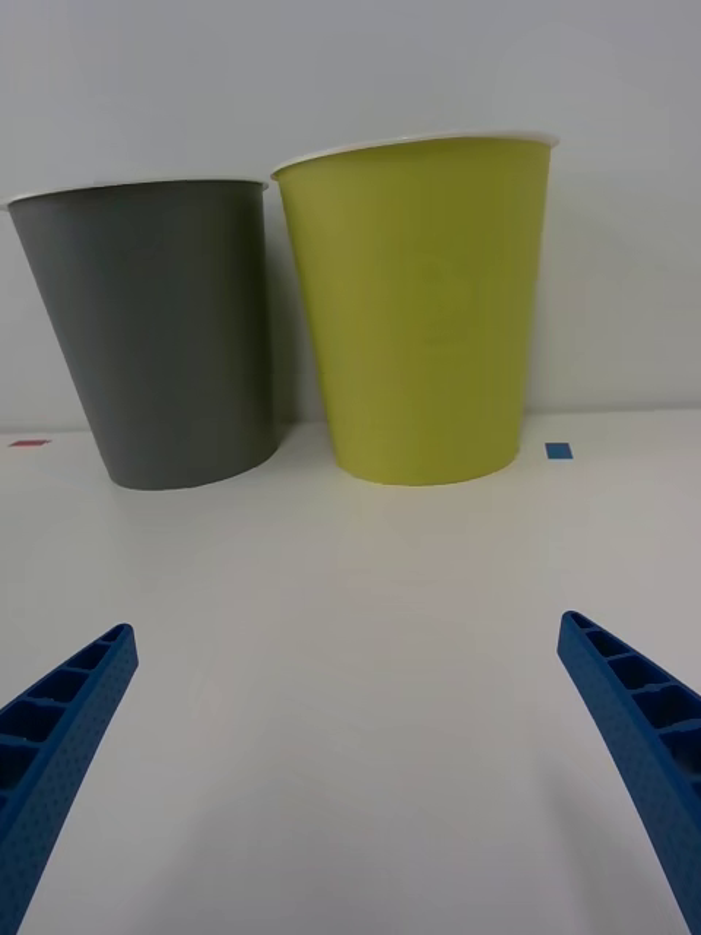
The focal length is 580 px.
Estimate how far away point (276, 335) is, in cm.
58.1
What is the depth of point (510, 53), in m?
0.452
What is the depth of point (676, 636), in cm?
25.6
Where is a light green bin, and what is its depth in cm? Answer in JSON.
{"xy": [416, 316], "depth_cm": 38.1}
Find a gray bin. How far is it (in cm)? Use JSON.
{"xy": [162, 338], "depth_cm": 42.5}
